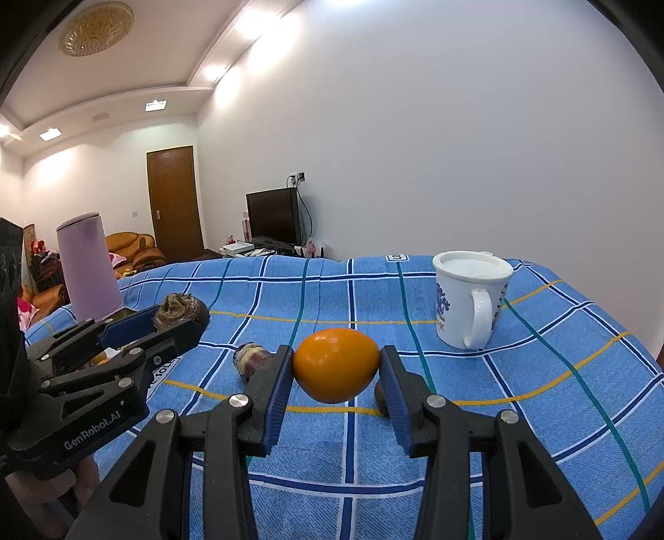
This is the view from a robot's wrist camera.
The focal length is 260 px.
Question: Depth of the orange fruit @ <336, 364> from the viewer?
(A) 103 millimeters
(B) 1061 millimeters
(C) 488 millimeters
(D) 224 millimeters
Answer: (A) 103 millimeters

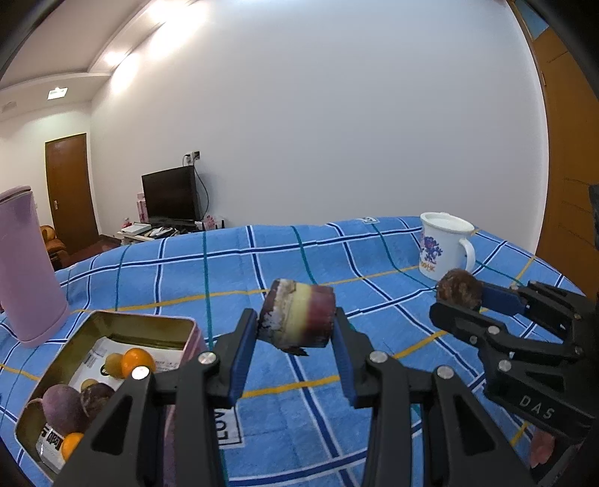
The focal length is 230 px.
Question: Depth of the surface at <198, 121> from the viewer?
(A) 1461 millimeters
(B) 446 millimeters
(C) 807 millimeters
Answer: (A) 1461 millimeters

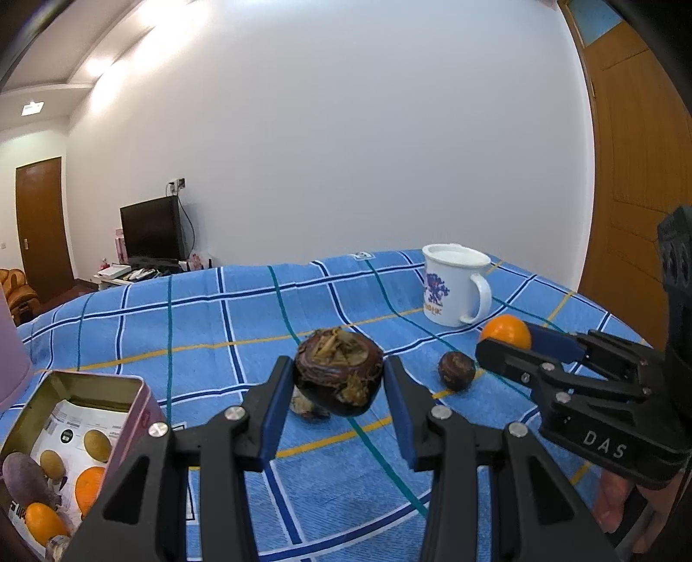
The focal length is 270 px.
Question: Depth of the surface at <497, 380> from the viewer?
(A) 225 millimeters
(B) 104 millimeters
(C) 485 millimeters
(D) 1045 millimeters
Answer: (A) 225 millimeters

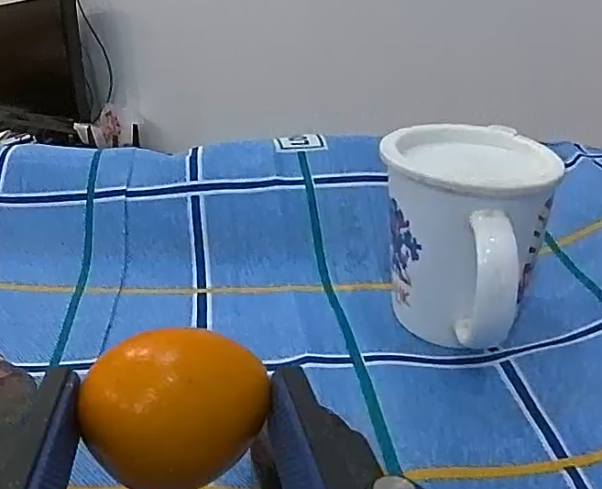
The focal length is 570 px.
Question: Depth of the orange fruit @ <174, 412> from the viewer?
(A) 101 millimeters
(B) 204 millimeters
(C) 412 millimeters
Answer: (A) 101 millimeters

